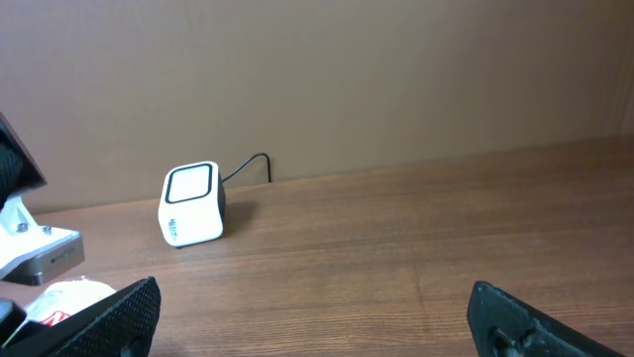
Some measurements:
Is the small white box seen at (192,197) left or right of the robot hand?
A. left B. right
A.
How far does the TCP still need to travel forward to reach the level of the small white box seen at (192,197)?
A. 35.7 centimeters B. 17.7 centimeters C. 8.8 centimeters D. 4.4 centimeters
A.
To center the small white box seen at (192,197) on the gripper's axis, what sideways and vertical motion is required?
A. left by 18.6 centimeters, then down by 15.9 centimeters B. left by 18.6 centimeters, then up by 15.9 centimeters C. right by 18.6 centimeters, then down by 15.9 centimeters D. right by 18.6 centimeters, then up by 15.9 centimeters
A.
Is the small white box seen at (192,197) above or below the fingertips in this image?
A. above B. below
A.
